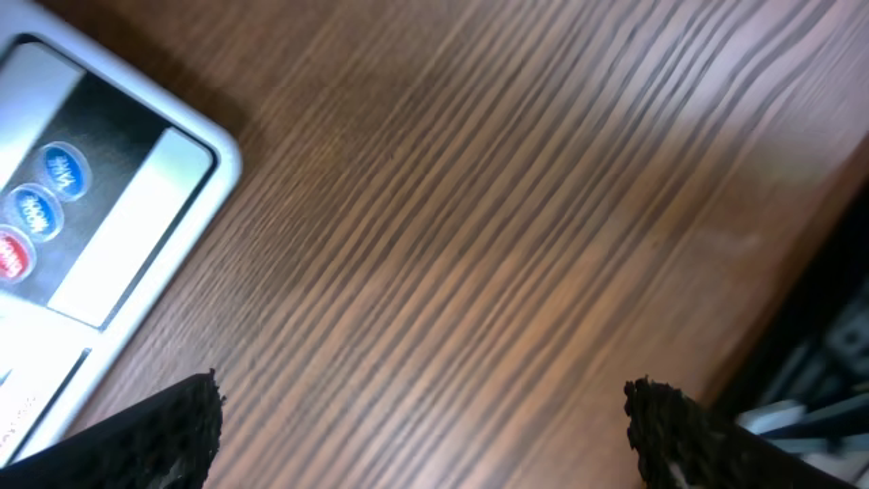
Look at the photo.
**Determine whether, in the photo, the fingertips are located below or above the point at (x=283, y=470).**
The fingertips appear above the point at (x=283, y=470) in the photo.

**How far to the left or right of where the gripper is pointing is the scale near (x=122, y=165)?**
About 0.091 meters to the left.

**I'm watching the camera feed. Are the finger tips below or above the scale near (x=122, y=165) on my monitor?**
The finger tips appear below the scale near (x=122, y=165) in the photo.

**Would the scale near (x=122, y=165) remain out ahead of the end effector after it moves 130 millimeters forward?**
Nope

